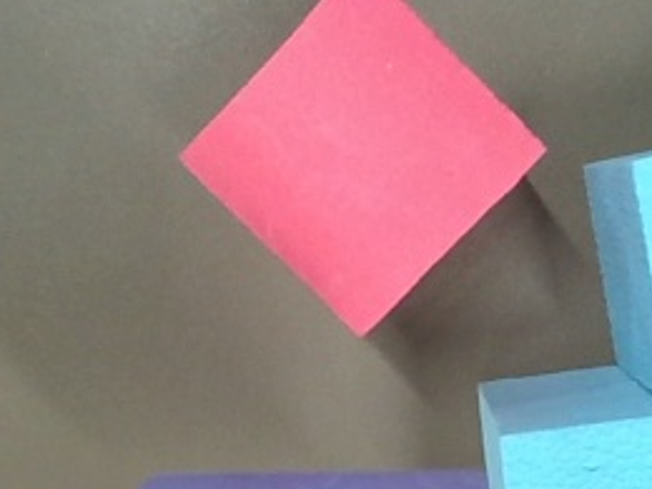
Depth estimate for the pink block @ 367,149, please. Give it in metres. 0.223
Width across the pink block @ 367,149, please. Give it in metres. 0.060
